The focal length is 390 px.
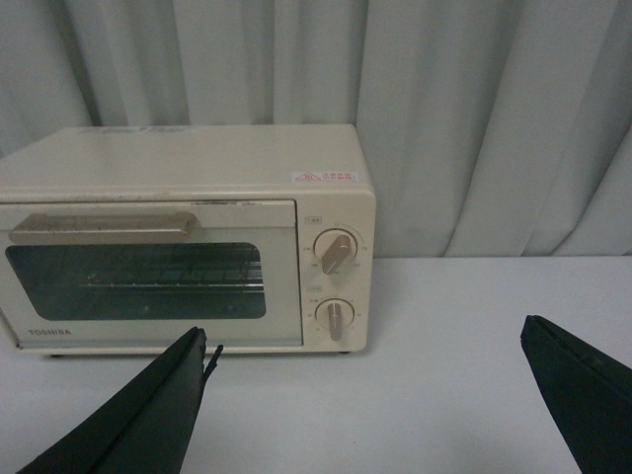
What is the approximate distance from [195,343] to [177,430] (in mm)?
19

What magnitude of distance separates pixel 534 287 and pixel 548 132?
8.14 inches

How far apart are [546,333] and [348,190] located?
227 millimetres

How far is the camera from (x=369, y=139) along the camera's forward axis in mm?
479

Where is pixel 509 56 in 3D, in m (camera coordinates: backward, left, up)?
(-0.417, -0.206, 0.198)

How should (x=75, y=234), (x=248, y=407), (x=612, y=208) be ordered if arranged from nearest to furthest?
1. (x=75, y=234)
2. (x=248, y=407)
3. (x=612, y=208)

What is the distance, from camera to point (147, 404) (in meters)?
0.07

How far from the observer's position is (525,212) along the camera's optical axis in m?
0.53

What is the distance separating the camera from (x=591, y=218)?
1.788ft

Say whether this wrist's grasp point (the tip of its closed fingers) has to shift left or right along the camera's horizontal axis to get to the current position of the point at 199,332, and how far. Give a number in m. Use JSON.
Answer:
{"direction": "left", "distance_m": 0.037}

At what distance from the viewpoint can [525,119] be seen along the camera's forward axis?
44.8cm

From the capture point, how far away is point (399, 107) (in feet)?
1.50

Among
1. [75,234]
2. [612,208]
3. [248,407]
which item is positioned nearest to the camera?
[75,234]

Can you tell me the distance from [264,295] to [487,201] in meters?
0.33

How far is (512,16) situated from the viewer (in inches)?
16.18

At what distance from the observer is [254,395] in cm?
38.8

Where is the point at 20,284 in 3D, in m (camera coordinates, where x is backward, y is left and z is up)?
(-0.353, 0.268, -0.039)

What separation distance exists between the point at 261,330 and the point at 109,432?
32.4 centimetres

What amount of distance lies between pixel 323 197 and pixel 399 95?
0.698 ft

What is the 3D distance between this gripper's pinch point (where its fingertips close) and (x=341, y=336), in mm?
285

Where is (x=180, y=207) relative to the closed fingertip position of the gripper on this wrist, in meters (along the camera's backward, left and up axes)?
(-0.207, 0.114, 0.049)

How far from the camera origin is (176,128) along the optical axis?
45.8 centimetres

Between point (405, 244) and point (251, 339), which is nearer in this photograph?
point (251, 339)

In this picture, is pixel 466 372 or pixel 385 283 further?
pixel 385 283

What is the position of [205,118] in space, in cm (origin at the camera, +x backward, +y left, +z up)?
(-46.6, 13.2, 14.7)

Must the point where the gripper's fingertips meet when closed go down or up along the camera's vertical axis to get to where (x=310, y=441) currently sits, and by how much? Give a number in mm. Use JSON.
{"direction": "down", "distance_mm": 155}

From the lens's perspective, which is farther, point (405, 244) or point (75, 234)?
point (405, 244)
